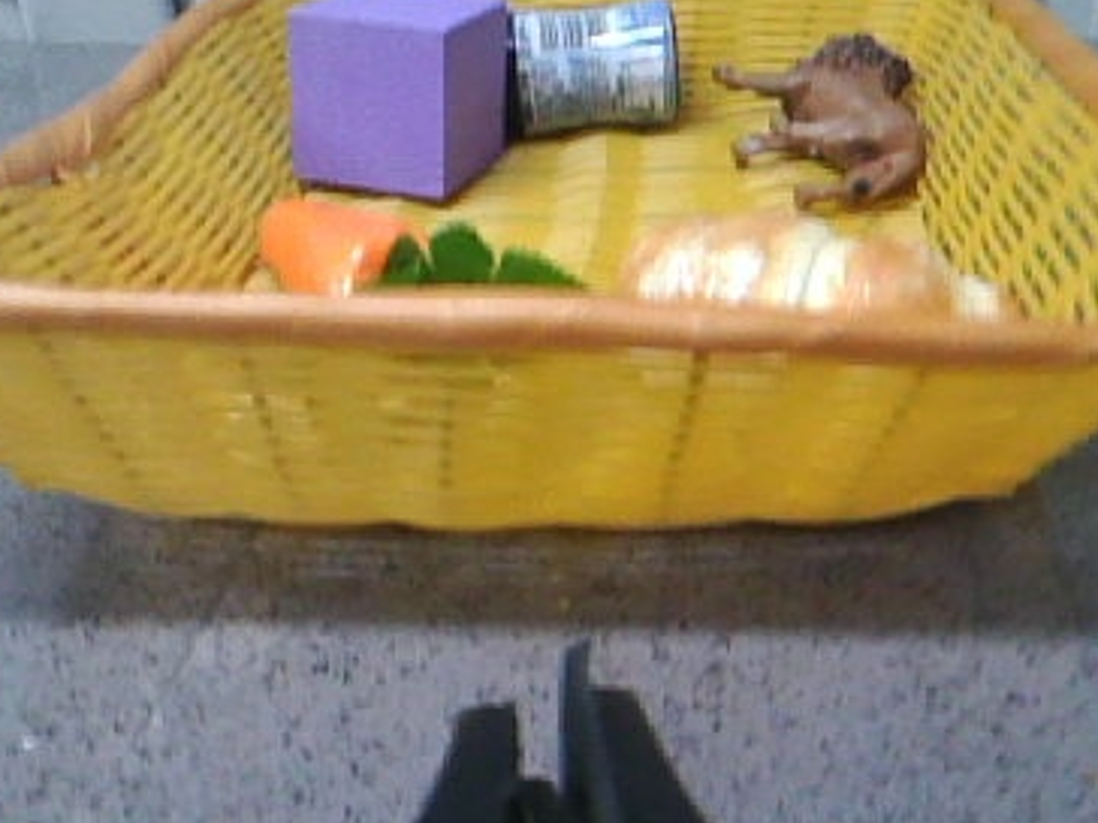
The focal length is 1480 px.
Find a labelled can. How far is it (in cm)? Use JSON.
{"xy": [589, 64], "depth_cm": 55.6}
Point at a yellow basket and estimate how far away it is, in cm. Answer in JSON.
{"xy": [46, 293], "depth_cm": 27.0}
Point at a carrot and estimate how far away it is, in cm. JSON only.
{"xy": [324, 245], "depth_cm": 37.7}
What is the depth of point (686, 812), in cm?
9.3
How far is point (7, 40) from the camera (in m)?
0.794
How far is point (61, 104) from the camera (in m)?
0.679
